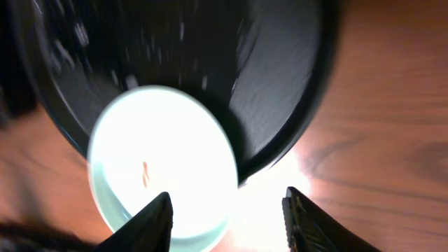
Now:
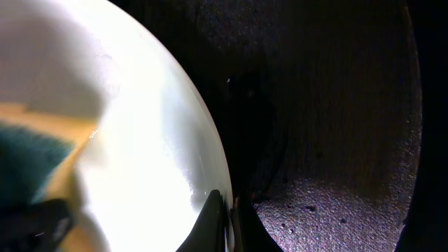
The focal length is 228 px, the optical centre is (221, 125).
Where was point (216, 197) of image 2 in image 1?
on the gripper
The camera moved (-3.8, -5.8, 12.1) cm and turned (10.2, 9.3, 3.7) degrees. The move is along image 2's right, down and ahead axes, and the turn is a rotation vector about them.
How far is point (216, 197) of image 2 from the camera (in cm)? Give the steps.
Same point in image 1: it moves with the camera, so can't triangulate
Estimated depth ≈ 8.4 cm
